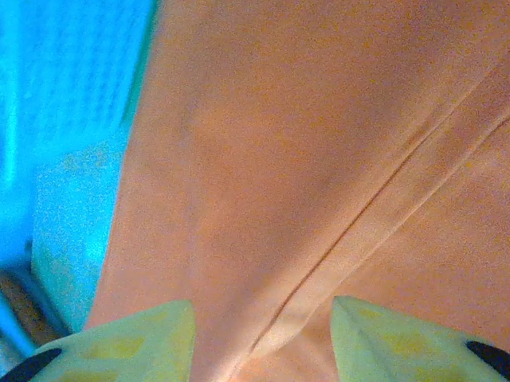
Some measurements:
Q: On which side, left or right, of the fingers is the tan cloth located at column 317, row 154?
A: With respect to the fingers, the tan cloth located at column 317, row 154 is located on the right.
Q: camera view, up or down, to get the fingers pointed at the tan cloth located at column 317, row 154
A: Per the wrist feed, pointing the jaws at the tan cloth located at column 317, row 154 needs a move up.
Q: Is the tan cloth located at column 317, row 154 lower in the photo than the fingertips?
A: No.
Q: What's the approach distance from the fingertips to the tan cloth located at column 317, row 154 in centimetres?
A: The axial distance from the jaws to the tan cloth located at column 317, row 154 is 10.5 centimetres.
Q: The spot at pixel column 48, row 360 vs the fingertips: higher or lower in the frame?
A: In the frame, the spot at pixel column 48, row 360 appears lower than the fingertips.
